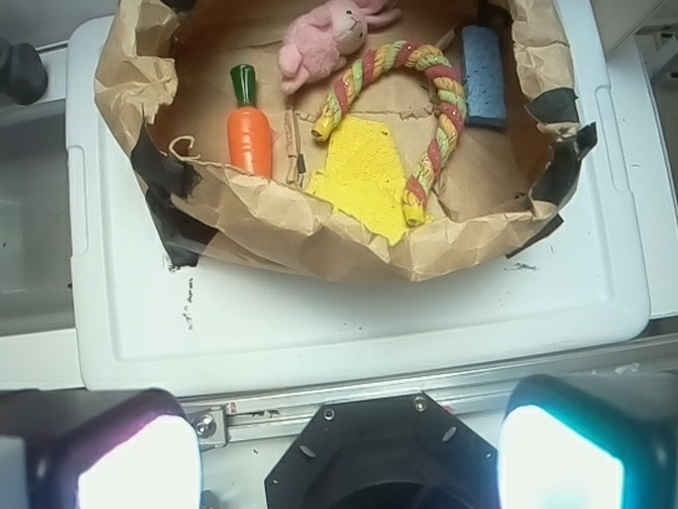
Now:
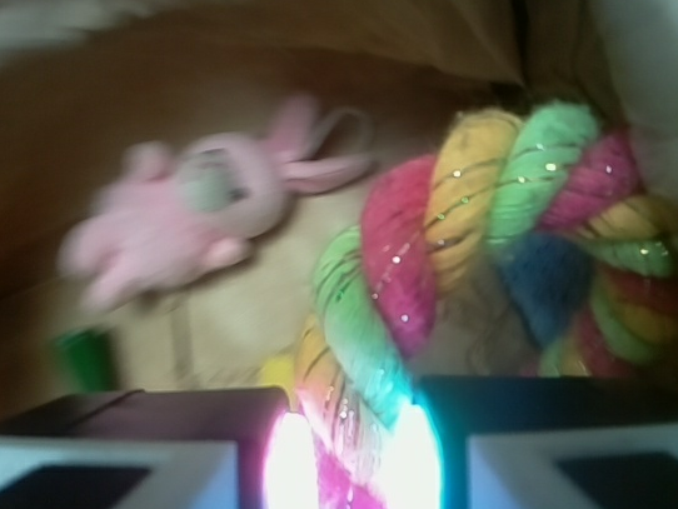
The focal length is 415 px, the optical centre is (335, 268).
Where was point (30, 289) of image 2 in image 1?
[210, 47]
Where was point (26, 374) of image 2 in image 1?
[195, 91]
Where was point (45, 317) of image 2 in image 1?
[216, 63]
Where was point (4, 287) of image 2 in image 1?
[196, 40]
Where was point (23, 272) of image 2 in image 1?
[211, 35]
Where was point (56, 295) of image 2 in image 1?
[226, 53]
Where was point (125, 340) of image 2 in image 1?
[262, 84]
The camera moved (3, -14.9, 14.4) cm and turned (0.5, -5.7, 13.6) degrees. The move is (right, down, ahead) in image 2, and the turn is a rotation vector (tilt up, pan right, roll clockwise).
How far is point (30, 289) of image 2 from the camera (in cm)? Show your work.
Same point in image 1: (210, 47)
Lens distortion: too large to triangulate
Depth by eye: about 16.8 cm
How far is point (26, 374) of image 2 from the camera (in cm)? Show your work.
Same point in image 1: (195, 91)
Lens distortion: too large to triangulate
Depth by eye: about 16.6 cm
